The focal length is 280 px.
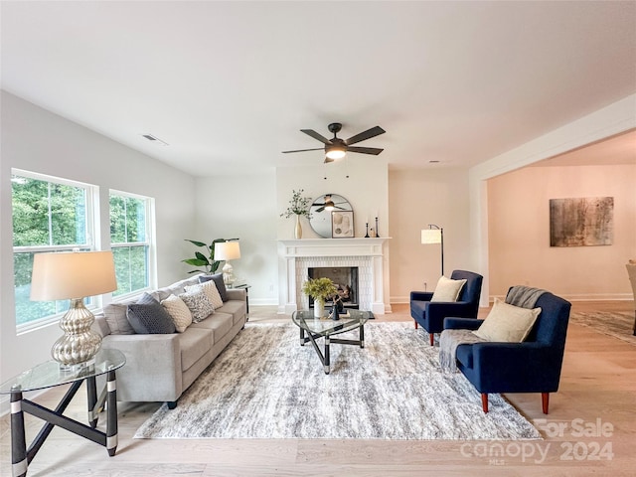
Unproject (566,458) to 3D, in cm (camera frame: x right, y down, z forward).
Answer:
(157, 138, 174)

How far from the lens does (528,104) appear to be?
2.72 m

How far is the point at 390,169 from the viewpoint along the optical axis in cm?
554

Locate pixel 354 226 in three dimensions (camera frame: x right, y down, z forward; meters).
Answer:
(0.66, -0.23, 5.06)

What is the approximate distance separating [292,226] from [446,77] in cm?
345

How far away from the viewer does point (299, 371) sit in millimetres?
2844

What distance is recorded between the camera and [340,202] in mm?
5047

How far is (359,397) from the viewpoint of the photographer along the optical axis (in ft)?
7.80

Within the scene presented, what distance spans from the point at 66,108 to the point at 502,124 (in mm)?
4681

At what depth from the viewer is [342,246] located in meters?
5.00

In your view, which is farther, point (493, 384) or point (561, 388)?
point (561, 388)

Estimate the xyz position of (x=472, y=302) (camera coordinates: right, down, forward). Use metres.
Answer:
(1.90, 0.79, 3.40)

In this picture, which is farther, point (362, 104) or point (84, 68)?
point (362, 104)

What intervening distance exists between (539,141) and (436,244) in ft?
7.93

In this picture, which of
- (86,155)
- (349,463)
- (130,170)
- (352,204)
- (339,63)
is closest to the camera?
(349,463)

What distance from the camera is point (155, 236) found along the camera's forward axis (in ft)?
15.3

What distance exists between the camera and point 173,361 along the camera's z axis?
221 centimetres

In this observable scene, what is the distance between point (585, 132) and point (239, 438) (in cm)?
445

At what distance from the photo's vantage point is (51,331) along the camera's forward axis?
2.81 m

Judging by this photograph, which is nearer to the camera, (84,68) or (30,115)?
(84,68)

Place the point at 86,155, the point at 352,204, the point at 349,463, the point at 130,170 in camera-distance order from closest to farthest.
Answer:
the point at 349,463 < the point at 86,155 < the point at 130,170 < the point at 352,204

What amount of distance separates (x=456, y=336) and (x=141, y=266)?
4.60 m

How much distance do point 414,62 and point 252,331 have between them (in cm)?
378
